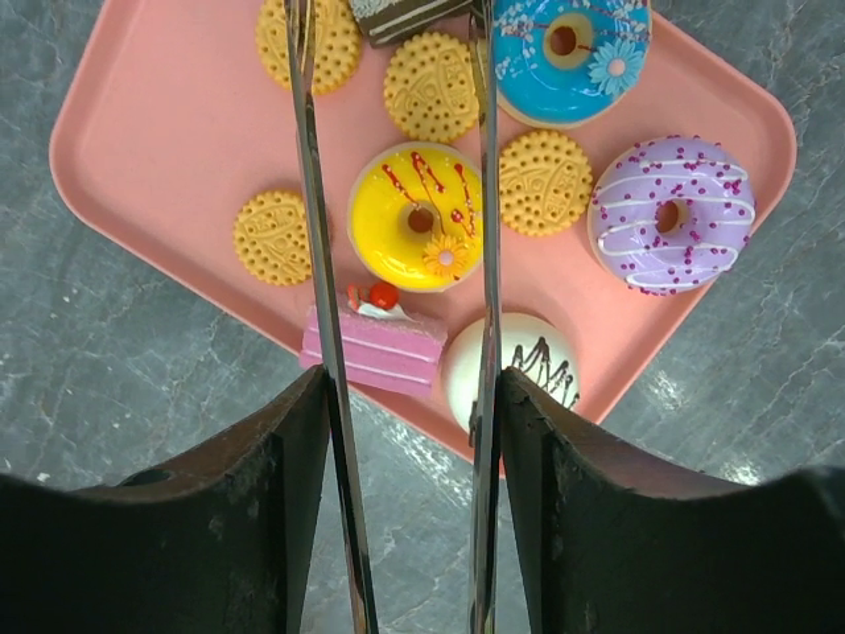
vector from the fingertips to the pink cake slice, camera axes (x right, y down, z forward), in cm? (-1.2, 0.0, 9.7)
